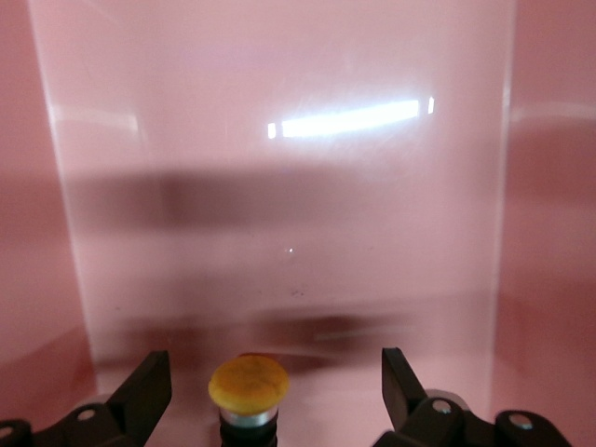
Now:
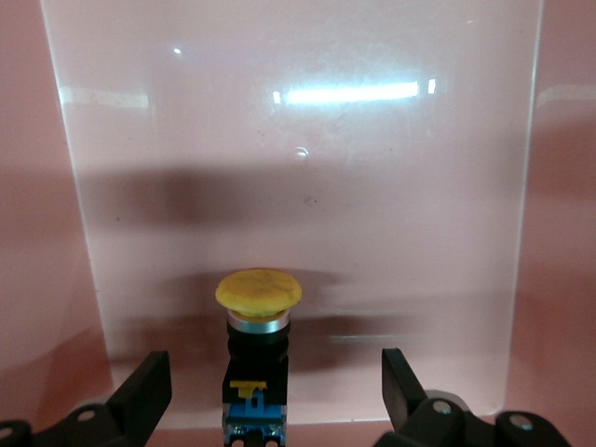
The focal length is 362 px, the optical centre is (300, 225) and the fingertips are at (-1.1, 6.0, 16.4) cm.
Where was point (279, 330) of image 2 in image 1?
[268, 421]
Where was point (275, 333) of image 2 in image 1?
[264, 426]
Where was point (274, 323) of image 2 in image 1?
[263, 416]
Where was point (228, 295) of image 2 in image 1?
[220, 392]
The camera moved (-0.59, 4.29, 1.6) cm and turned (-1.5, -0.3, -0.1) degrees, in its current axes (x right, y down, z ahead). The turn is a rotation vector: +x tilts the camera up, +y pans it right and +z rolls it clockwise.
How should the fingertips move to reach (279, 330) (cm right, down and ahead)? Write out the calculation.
In image 1: (268, 421)
Lens distortion: small
Without the rotation = (268, 421) rotated by (1.5, 0.3, 0.1) degrees = (270, 409)
Shift in y = 409 - 330 = 79 px
Pixels from centre = 409 - 225 = 184 px
Depth = (focal length × move down - pixels from centre × move ahead) / shift = (362 × 4.29 - 184 × 1.6) / 79 = (1552.98 - 294.4) / 79 = 1258.58 / 79 = 15.9 cm
Right of the camera = (x - centre x) × depth / focal length = (279 - 300) × 15.9 / 362 = -0.9 cm
Down from the camera = (y - centre y) × depth / focal length = (330 - 225) × 15.9 / 362 = 4.6 cm
From the fingertips = (right, down, depth) - fingertips = (-0.9, 4.6, 15.9) - (-1.1, 6.0, 16.4) = (0.2, -1.4, -0.5) cm
Would the fingertips close on that exact spot? maybe
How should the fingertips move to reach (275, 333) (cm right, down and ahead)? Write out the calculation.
In image 1: (264, 426)
Lens distortion: small
Without the rotation = (264, 426) rotated by (1.5, 0.3, 0.1) degrees = (266, 414)
Shift in y = 414 - 333 = 81 px
Pixels from centre = 414 - 225 = 189 px
Depth = (focal length × move down - pixels from centre × move ahead) / shift = (362 × 4.29 - 189 × 1.6) / 81 = (1552.98 - 302.4) / 81 = 1250.58 / 81 = 15.4 cm
Right of the camera = (x - centre x) × depth / focal length = (275 - 300) × 15.4 / 362 = -1.1 cm
Down from the camera = (y - centre y) × depth / focal length = (333 - 225) × 15.4 / 362 = 4.6 cm
From the fingertips = (right, down, depth) - fingertips = (-1.1, 4.6, 15.4) - (-1.1, 6.0, 16.4) = (0.0, -1.4, -1.0) cm
Would the fingertips close on that exact spot? maybe
